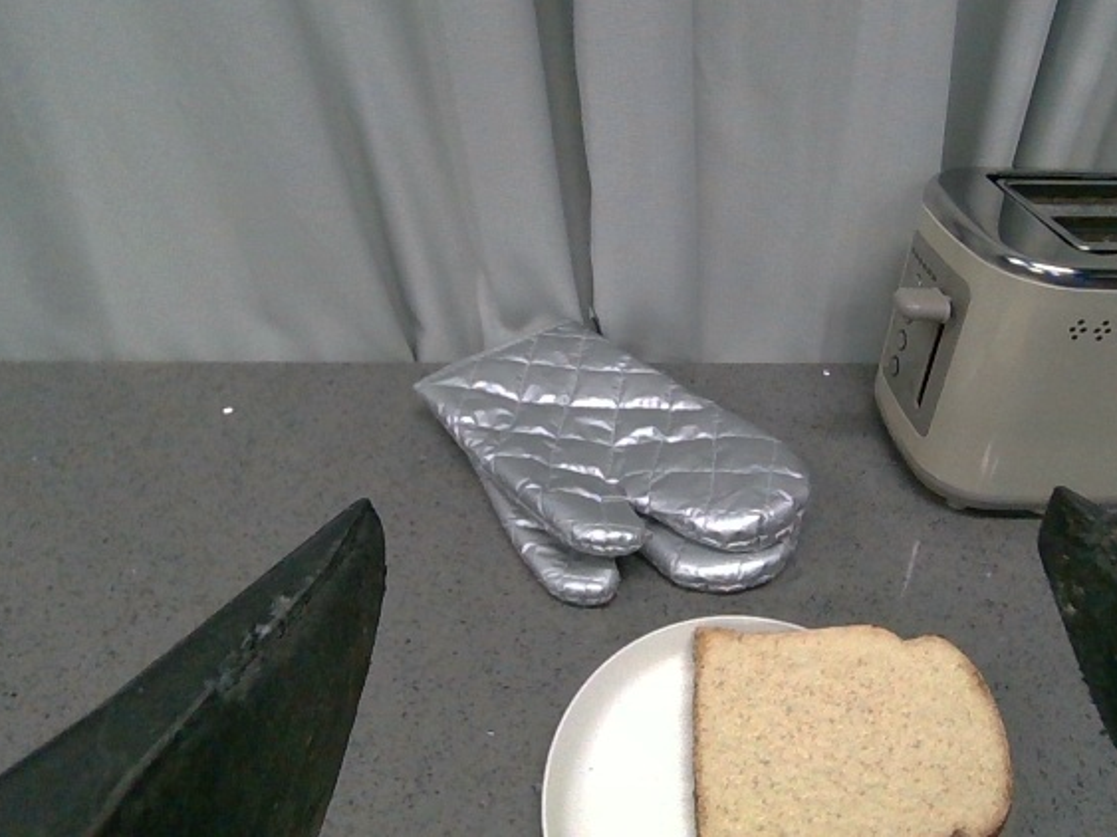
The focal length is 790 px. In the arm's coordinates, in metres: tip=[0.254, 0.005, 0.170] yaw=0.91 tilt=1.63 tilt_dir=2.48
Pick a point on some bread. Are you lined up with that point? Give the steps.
Bread: pixel (832, 732)
Going straight down, the gripper lands: below the image
Error right in the image ≈ 0.094 m
Error up in the image ≈ 0.169 m
Image right, in the arm's axes = (cos(yaw), sin(yaw)) = (cos(0.91), sin(0.91)) = (0.614, 0.790)
Image up, in the arm's axes = (-sin(yaw), cos(yaw)) = (-0.790, 0.614)
Move = error right × image right + error up × image up = 0.094 × (0.614, 0.790) + 0.169 × (-0.790, 0.614) = (-0.076, 0.178) m
Goal = tip + move = (0.254, 0.005) + (-0.076, 0.178) = (0.178, 0.183) m
Distance to move = √((-0.076)² + 0.178²) = 0.194 m
Lined up (within 0.02 m)? 0.194 ≥ 0.02, so no
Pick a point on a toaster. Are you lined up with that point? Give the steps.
Toaster: pixel (1074, 342)
Going straight down, the gripper lands: below the image
Error right in the image ≈ 0.241 m
Error up in the image ≈ 0.310 m
Image right, in the arm's axes = (cos(yaw), sin(yaw)) = (cos(0.91), sin(0.91)) = (0.614, 0.790)
Image up, in the arm's axes = (-sin(yaw), cos(yaw)) = (-0.790, 0.614)
Move = error right × image right + error up × image up = 0.241 × (0.614, 0.790) + 0.310 × (-0.790, 0.614) = (-0.097, 0.381) m
Goal = tip + move = (0.254, 0.005) + (-0.097, 0.381) = (0.157, 0.386) m
Distance to move = √((-0.097)² + 0.381²) = 0.393 m
Lined up (within 0.02 m)? 0.393 ≥ 0.02, so no
